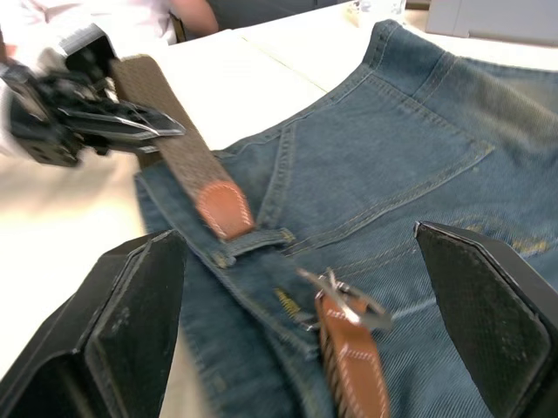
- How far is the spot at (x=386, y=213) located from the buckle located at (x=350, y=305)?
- Close to 9.6 cm.
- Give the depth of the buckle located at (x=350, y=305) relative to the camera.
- Around 16.7 cm.
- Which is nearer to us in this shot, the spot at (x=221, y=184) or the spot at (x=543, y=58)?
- That's the spot at (x=221, y=184).
